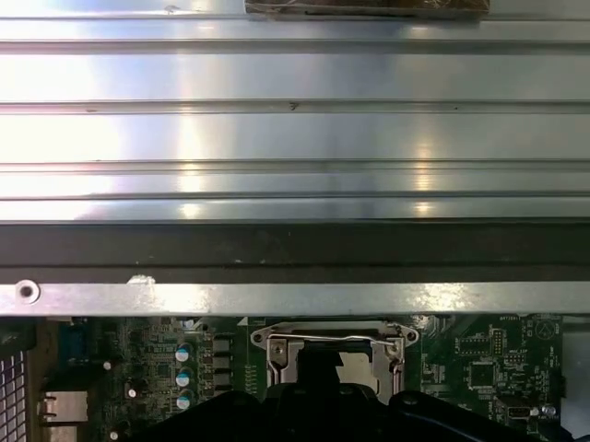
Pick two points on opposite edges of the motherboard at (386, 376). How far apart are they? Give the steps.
Physical span ≈ 28.6 cm
Edge pixels: (99, 379), (561, 375)
Apparent span = sqrt((561 - 99)^2 + (379 - 375)^2) = 462 px
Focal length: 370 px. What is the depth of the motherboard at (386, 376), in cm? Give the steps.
Distance from the camera = focal length * physical span / apparent span = 370 * 28.6 / 462 = 22.9 cm
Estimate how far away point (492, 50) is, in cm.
25.1
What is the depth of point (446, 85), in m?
0.25
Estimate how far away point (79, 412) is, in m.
0.20
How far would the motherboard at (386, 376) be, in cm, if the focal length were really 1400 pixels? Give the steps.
Distance from the camera = focal length * physical span / apparent span = 1400 * 28.6 / 462 = 86.7 cm
